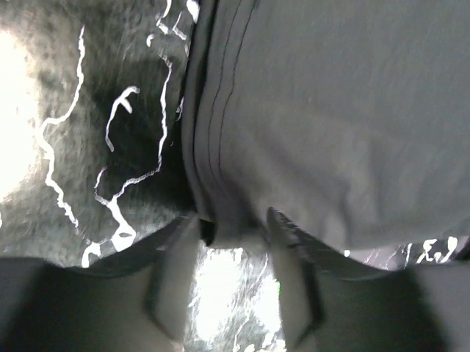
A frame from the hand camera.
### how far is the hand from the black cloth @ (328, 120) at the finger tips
3.0 in.

